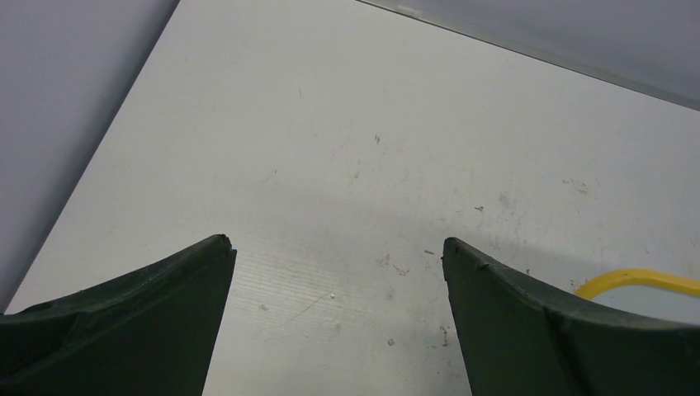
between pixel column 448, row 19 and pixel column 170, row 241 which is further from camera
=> In terms of distance to the camera, between pixel column 448, row 19 and pixel column 170, row 241 the larger belongs to pixel column 448, row 19.
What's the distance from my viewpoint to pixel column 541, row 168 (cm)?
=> The depth of pixel column 541, row 168 is 48.6 centimetres.
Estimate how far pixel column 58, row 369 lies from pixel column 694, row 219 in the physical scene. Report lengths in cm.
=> The distance of pixel column 694, row 219 from pixel column 58, row 369 is about 69.5 centimetres.
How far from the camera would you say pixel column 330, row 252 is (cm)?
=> Along the camera's viewing axis, pixel column 330, row 252 is 39.8 centimetres out.
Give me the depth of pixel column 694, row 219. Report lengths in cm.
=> Pixel column 694, row 219 is at a depth of 49.9 centimetres.
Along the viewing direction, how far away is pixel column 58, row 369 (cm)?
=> The camera is separated from pixel column 58, row 369 by 6.2 centimetres.
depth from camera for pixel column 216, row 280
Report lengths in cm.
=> The distance from the camera to pixel column 216, row 280 comes out to 13.0 centimetres.
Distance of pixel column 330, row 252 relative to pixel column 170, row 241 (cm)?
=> The segment joining pixel column 170, row 241 and pixel column 330, row 252 has a length of 17.0 centimetres.
